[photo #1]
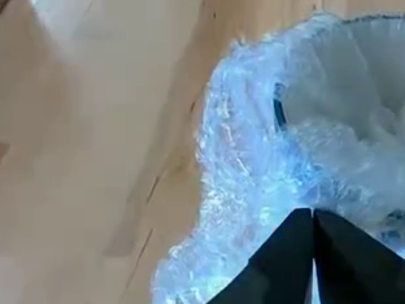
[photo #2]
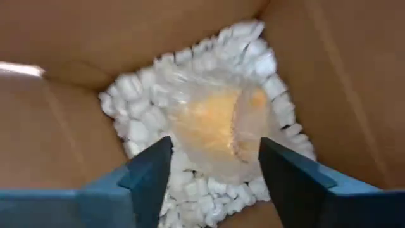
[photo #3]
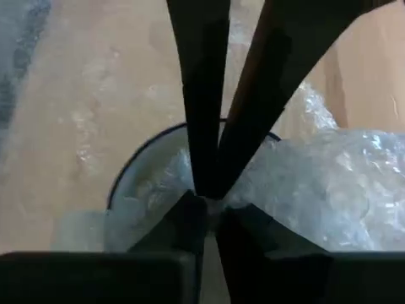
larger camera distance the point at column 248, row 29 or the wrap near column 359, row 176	point at column 248, row 29
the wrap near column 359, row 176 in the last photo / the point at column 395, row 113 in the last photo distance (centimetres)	13.4
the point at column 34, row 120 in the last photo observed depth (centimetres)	19.8
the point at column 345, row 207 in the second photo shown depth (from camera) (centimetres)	5.2
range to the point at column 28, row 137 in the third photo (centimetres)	19.4
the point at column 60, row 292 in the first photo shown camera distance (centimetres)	21.1
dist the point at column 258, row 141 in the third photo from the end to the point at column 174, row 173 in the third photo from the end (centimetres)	11.9
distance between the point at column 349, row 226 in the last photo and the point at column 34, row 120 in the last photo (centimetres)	21.0
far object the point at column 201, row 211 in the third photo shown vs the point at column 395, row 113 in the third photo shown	point at column 395, row 113 in the third photo shown
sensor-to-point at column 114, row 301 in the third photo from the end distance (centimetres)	20.4
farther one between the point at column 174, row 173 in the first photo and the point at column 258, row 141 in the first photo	point at column 174, row 173 in the first photo
